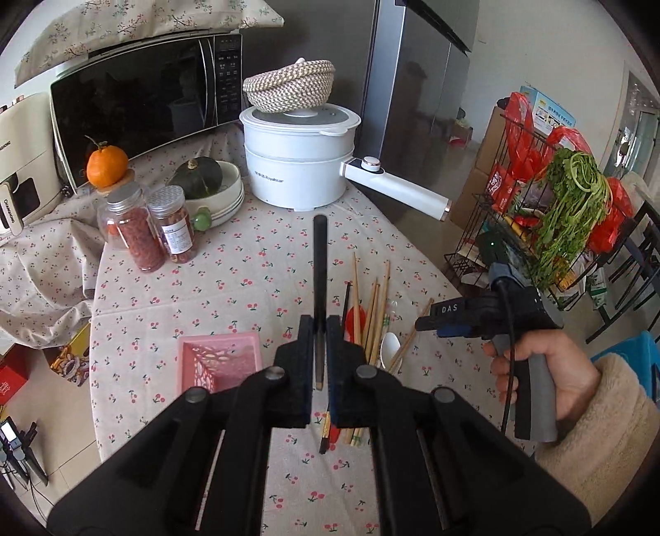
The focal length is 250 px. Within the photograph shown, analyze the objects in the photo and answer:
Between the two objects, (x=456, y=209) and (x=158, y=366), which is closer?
(x=158, y=366)

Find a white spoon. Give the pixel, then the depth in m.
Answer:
(390, 346), 0.312 m

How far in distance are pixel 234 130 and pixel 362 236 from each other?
18.49 inches

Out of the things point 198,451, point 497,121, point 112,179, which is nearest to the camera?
point 198,451

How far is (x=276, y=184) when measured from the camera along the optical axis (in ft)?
1.45

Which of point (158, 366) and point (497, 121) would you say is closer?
point (158, 366)

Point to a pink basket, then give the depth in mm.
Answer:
[221,363], 234 mm

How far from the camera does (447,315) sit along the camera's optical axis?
220 mm

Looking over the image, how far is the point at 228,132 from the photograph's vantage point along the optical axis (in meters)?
0.60

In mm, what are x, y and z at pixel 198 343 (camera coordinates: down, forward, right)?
(75, 201, -108)

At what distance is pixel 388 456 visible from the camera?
4.4 cm

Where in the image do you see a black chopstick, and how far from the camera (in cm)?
(320, 264), 11.1 cm

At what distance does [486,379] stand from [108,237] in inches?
27.61

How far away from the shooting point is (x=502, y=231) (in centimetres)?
39.2

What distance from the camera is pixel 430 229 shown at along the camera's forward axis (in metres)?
1.00

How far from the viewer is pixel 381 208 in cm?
80.4

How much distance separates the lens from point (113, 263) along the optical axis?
0.35 metres

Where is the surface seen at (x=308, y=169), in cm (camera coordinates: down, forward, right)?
(-15.5, 41.8, -1.8)

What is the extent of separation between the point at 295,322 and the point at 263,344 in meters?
0.05

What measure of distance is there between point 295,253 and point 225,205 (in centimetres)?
15.0
